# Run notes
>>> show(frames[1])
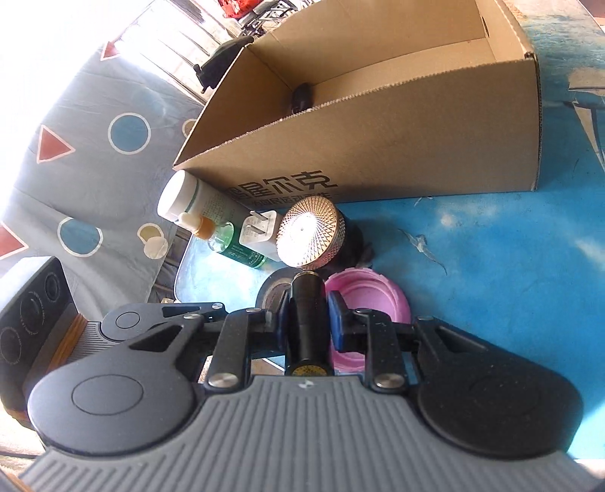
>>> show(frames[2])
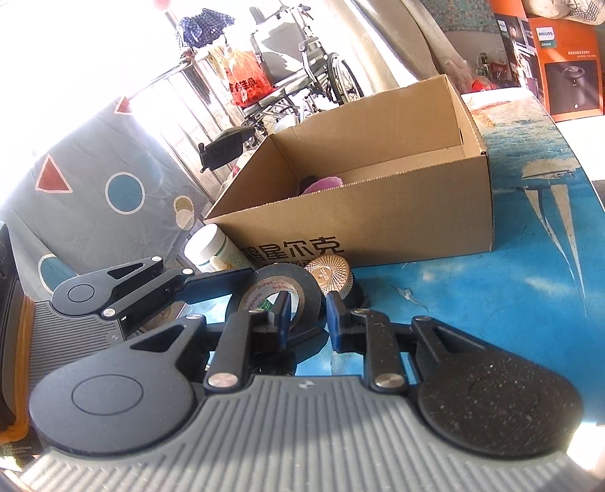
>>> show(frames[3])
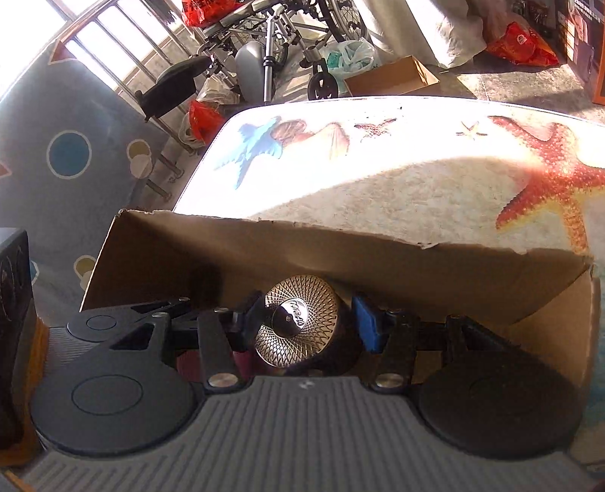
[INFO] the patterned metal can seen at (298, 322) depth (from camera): 5.4 inches
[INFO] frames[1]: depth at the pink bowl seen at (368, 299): 7.6 inches
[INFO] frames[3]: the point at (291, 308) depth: 5.6 inches
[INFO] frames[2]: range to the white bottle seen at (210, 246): 12.0 inches
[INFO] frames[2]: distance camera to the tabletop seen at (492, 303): 8.2 inches
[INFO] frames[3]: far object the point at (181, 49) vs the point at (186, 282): the point at (181, 49)
